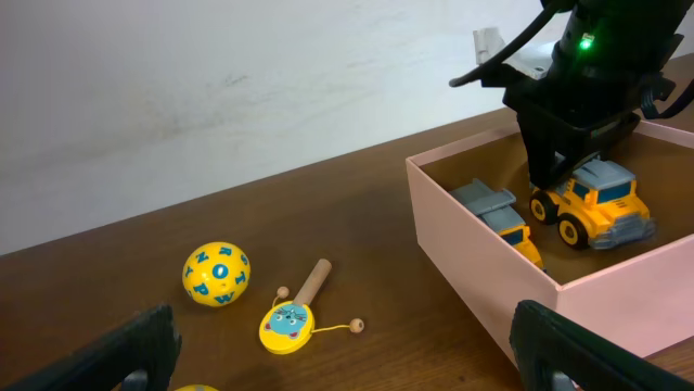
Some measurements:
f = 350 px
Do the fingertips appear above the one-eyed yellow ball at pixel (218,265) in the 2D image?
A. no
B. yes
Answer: A. no
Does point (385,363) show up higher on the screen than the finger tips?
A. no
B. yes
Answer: A. no
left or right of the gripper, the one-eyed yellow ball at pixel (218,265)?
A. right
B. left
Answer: B. left
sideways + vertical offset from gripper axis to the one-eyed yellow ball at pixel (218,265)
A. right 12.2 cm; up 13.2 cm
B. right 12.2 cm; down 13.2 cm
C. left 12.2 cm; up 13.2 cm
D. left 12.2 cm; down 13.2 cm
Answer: D. left 12.2 cm; down 13.2 cm
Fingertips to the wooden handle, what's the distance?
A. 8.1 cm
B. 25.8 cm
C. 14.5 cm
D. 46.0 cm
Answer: B. 25.8 cm
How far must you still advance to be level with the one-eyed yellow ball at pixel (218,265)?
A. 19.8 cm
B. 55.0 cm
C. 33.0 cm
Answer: A. 19.8 cm
